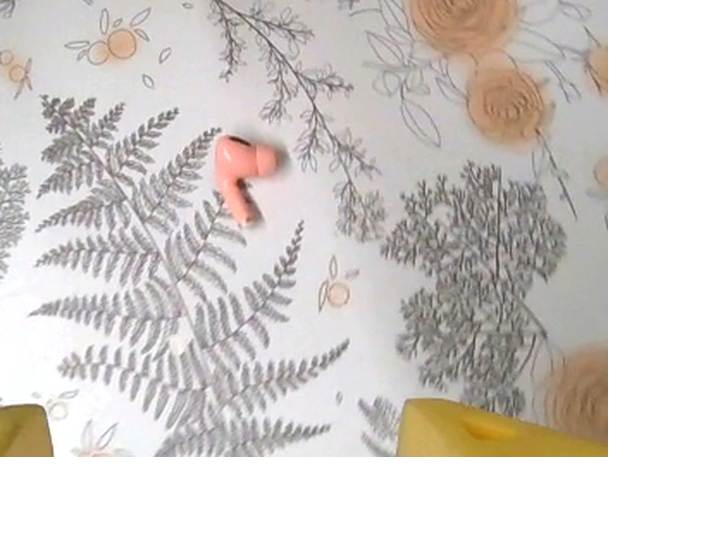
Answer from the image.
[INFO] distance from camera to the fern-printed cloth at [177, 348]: 23.3 cm
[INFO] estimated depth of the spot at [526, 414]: 23.0 cm
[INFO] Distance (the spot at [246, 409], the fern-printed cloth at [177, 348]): 3.1 cm
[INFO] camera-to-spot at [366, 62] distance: 25.0 cm
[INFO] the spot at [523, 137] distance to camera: 24.5 cm
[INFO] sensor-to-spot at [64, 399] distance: 23.0 cm
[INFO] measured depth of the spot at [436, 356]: 23.3 cm
